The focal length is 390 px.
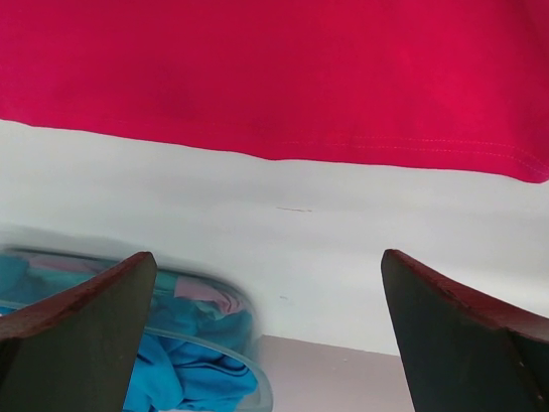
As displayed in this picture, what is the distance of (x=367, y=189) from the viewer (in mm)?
258

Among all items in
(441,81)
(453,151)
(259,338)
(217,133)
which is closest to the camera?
(441,81)

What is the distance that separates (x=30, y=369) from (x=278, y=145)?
18.5 cm

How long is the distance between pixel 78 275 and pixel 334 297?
250 millimetres

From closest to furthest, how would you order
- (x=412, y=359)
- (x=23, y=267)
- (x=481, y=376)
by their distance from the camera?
(x=481, y=376), (x=412, y=359), (x=23, y=267)

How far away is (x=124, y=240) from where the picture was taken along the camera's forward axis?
1.194 feet

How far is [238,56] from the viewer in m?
0.20

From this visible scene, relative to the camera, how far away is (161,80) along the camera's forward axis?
0.717ft

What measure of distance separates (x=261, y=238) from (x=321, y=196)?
0.07m

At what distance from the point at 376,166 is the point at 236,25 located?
0.12m

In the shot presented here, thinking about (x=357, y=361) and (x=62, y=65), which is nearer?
(x=62, y=65)

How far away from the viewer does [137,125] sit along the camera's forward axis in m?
0.25

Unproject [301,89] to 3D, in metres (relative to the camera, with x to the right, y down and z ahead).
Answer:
(0.014, -0.061, 0.207)

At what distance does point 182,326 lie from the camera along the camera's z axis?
341 mm

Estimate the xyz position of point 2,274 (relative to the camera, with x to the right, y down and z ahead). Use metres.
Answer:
(-0.268, 0.068, 0.381)

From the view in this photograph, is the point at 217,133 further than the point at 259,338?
No

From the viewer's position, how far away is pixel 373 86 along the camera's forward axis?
19.8cm

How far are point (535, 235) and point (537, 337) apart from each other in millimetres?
234

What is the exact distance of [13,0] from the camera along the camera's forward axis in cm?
19.7

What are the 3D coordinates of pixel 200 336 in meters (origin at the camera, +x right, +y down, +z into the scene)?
(-0.064, 0.115, 0.341)

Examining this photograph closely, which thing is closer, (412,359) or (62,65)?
(412,359)

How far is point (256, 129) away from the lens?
0.761ft

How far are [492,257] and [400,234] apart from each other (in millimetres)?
70
